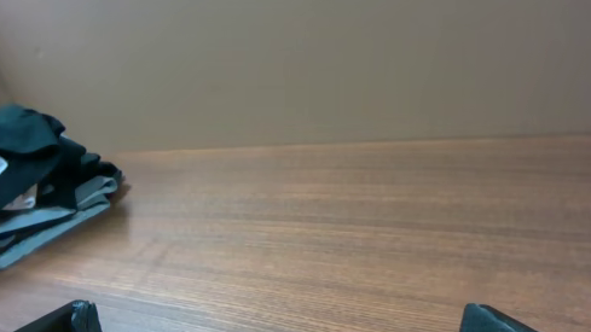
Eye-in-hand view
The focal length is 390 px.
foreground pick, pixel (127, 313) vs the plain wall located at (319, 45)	Pixel (127, 313)
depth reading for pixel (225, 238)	46.6 cm
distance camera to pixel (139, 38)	68.8 cm
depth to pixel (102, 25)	70.5 cm
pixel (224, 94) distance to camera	68.5 cm
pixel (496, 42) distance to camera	50.8 cm
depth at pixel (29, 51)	79.9 cm
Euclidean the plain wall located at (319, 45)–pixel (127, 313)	43.6 cm
